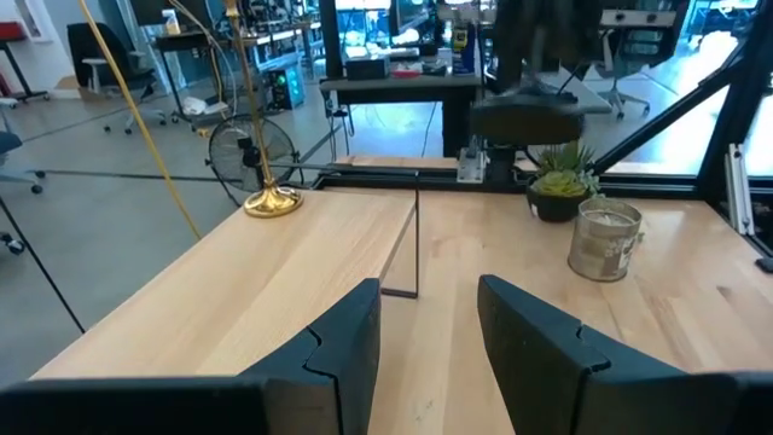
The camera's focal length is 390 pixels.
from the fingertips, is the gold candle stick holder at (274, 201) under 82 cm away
yes

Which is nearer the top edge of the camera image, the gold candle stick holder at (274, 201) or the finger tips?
the gold candle stick holder at (274, 201)

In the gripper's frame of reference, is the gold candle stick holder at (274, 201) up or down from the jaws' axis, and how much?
down 7.3 cm

